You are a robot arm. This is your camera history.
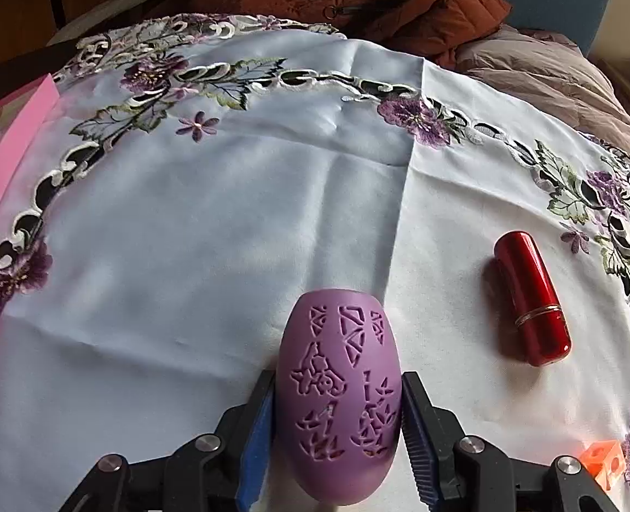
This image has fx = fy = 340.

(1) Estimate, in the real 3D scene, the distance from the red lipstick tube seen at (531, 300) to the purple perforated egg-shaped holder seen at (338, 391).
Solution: 11.0 cm
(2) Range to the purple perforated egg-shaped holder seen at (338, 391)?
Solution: 9.4 cm
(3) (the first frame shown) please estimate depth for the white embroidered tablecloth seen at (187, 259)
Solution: 14.9 cm
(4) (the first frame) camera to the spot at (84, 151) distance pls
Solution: 19.1 cm
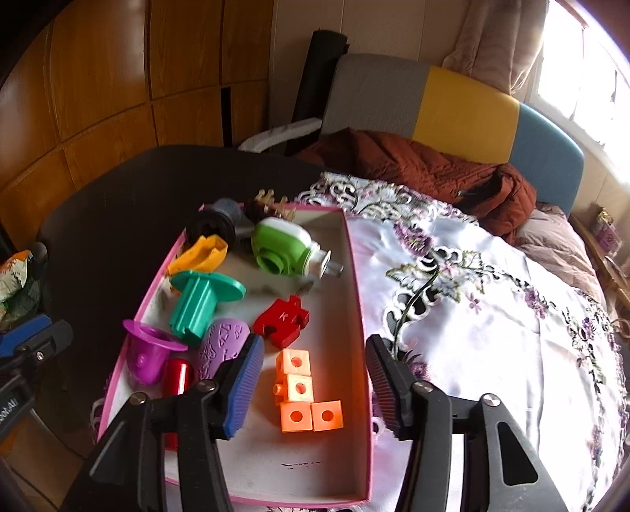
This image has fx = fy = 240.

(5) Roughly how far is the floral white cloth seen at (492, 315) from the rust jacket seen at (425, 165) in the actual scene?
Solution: 55.1 cm
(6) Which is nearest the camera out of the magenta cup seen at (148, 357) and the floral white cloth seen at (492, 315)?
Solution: The magenta cup
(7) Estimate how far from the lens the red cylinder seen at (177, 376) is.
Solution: 14.5 cm
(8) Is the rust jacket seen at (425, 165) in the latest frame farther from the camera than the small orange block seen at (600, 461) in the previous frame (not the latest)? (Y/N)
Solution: Y
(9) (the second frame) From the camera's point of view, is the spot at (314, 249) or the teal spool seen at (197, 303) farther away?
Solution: The spot at (314, 249)
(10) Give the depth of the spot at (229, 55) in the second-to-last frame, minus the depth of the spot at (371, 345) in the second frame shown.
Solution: 15.1 cm
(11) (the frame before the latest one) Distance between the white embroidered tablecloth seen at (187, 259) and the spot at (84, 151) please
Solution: 14.0 cm
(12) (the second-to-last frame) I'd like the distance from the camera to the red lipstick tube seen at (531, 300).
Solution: 13.9 cm
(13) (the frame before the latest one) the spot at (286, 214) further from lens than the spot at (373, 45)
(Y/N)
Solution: N
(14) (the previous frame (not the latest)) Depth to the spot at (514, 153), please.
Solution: 22.8 cm
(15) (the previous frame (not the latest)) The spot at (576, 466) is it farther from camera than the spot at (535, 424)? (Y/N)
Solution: N
